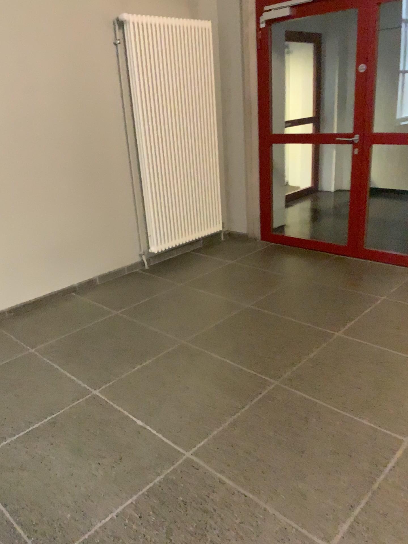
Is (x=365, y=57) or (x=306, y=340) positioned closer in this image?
(x=306, y=340)

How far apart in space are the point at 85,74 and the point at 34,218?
47.3 inches

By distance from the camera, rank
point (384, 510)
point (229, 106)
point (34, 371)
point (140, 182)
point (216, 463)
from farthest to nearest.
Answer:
point (229, 106) → point (140, 182) → point (34, 371) → point (216, 463) → point (384, 510)

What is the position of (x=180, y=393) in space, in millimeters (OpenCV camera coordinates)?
(-120, 678, 2416)

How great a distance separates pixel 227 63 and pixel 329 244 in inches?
79.7

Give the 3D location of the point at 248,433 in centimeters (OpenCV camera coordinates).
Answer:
(21, 77, 209)

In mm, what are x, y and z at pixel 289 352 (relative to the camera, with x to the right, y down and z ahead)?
(515, 520, 2717)

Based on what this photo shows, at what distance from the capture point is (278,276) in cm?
388

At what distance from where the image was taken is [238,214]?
16.1 ft

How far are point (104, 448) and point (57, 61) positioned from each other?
2756mm

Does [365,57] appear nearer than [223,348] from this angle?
No

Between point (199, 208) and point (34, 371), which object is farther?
point (199, 208)

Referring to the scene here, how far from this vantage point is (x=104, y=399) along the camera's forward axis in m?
2.39

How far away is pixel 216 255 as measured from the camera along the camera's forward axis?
451cm

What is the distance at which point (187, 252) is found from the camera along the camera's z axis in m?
4.58

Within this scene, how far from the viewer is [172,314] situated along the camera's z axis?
333cm

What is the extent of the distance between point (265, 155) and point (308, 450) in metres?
3.32

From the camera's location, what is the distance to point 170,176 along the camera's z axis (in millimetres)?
4238

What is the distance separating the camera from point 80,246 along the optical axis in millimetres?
3832

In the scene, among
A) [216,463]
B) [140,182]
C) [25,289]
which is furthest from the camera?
[140,182]

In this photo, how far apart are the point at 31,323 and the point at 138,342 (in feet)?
2.97

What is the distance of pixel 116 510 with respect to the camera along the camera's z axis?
1738mm

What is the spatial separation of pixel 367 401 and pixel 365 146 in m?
2.28
